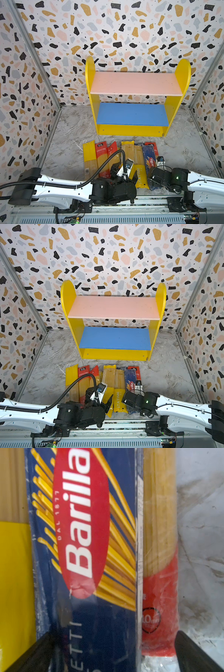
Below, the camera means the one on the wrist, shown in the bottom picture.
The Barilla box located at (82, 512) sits 7.9 cm from the gripper's fingertips.
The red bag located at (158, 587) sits 5.0 cm from the gripper's fingertips.
